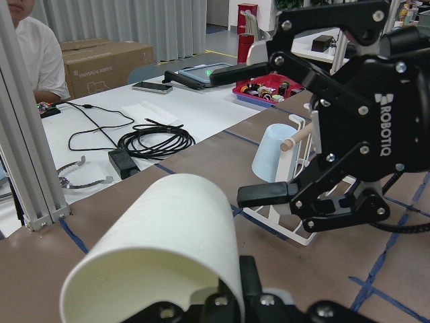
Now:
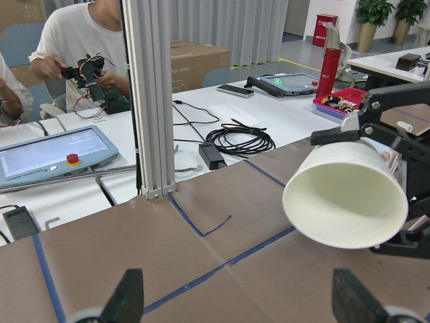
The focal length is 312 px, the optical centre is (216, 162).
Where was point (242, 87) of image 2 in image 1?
[160, 82]
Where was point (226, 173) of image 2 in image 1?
[133, 183]
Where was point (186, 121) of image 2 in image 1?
[96, 127]
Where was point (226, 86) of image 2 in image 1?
[143, 83]
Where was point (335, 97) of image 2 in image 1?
[254, 84]
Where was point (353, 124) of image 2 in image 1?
moved
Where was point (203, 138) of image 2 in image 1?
[115, 143]
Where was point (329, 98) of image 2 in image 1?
[248, 86]
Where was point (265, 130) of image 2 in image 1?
[182, 127]
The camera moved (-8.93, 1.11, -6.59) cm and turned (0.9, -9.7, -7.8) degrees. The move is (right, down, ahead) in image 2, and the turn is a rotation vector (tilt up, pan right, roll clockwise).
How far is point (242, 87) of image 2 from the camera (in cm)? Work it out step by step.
Match in image 1: (160, 82)
Lens distortion: small
Corrected for the turn = (160, 82) rotated by (-0.9, 9.7, 7.8) degrees = (224, 85)
Parallax in x = 224 - 242 = -18 px
Pixels from centre = 224 - 216 = 8 px
Depth = (focal length · move right - pixels from centre · move ahead) / parallax = (312 · (-8.93) - 8 · (-6.59)) / (-18) = (-2786.16 - (-52.72)) / (-18) = -2733.44 / (-18) = 151.9 cm
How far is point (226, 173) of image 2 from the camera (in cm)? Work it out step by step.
Match in image 1: (133, 183)
Lens distortion: small
Corrected for the turn = (133, 183) rotated by (-0.9, 9.7, 7.8) degrees = (185, 180)
Parallax in x = 185 - 226 = -41 px
Pixels from centre = 185 - 216 = -31 px
Depth = (focal length · move right - pixels from centre · move ahead) / parallax = (312 · (-8.93) - (-31) · (-6.59)) / (-41) = (-2786.16 - 204.29) / (-41) = -2990.45 / (-41) = 72.9 cm
